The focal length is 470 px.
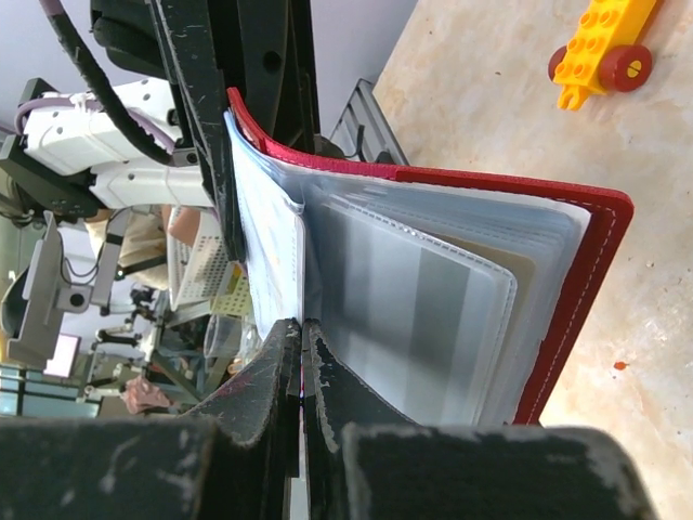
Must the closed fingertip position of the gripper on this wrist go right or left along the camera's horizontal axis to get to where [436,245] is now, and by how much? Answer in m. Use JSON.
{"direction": "right", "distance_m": 0.038}

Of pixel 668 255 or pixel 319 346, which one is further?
pixel 668 255

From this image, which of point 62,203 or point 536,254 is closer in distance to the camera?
point 536,254

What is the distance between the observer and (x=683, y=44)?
11.21 inches

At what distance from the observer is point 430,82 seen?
1.804 feet

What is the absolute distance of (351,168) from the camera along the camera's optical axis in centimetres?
12.7

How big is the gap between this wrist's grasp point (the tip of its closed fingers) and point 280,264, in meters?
0.021

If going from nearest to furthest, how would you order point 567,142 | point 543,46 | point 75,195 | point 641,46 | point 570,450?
point 570,450 → point 641,46 → point 567,142 → point 543,46 → point 75,195

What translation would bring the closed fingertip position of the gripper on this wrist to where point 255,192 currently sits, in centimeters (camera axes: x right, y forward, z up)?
(-1.6, 0.7, 4.4)

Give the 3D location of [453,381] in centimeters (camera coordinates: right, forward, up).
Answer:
(3.1, 14.1, -3.6)

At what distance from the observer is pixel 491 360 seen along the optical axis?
13.2 centimetres

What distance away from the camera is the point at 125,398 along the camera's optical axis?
10.000ft

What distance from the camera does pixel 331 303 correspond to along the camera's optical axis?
0.488 ft

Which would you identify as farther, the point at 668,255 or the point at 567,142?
the point at 567,142

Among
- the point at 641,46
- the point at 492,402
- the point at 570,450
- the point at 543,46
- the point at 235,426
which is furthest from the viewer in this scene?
the point at 543,46

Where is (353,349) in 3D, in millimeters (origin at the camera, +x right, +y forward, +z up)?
(2, 154, -29)

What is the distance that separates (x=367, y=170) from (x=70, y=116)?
0.371 m

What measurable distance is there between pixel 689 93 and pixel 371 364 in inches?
10.03

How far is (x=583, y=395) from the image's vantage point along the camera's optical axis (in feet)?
0.947

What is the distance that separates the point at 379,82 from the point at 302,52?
0.496 meters

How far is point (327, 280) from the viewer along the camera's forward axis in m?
0.145

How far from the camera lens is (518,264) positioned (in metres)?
0.120

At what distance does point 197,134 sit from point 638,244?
250 mm

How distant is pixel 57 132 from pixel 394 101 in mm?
404

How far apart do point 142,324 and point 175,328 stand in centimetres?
32.7

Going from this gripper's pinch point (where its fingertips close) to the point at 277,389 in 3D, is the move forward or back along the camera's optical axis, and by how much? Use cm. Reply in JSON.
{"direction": "back", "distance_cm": 6.0}

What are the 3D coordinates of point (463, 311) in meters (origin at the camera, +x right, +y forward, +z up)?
(0.031, 0.128, -0.014)
